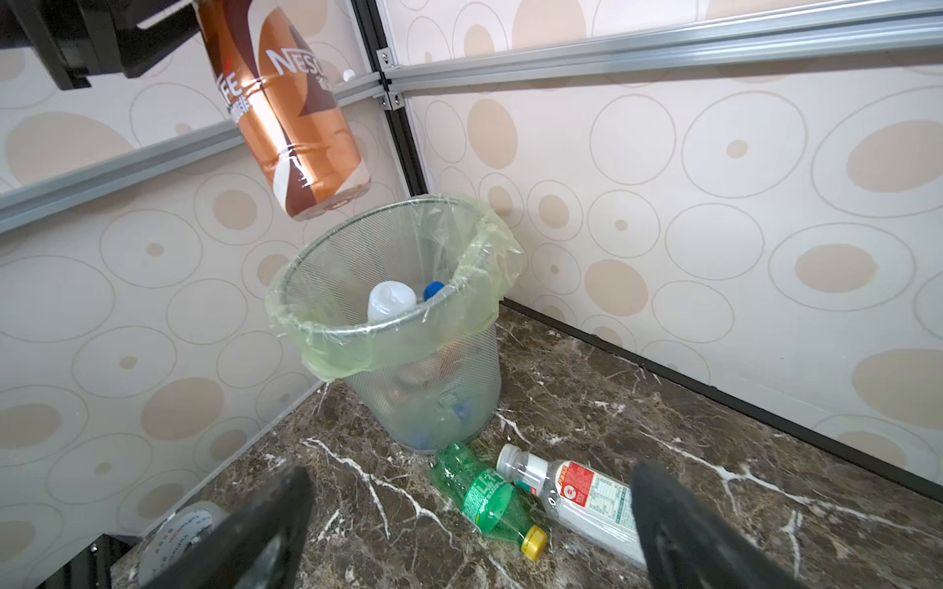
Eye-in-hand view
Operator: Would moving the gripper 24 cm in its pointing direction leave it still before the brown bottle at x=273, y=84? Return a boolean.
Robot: False
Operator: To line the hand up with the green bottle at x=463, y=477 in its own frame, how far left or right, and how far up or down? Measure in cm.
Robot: 1.0 to the left / 28.9 down
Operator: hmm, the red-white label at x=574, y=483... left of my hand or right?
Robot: right
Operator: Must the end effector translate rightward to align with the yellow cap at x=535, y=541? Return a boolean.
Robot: True
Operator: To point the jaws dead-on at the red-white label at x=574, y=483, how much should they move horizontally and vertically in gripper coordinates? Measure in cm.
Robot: 12.0 to the right / 26.7 down
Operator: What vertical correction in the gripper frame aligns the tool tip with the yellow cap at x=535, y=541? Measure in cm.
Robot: 30.2 down
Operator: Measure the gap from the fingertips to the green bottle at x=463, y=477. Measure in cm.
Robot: 35.7
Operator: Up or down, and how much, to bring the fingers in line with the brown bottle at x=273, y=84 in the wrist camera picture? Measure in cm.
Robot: 10.2 up
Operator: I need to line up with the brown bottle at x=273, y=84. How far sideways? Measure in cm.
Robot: 10.5 to the left
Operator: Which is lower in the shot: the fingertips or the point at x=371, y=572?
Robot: The point at x=371, y=572
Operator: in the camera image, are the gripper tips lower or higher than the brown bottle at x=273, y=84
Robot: Lower
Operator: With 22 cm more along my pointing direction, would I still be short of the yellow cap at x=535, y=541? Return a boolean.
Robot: False
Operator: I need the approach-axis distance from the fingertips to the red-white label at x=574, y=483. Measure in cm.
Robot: 18.8
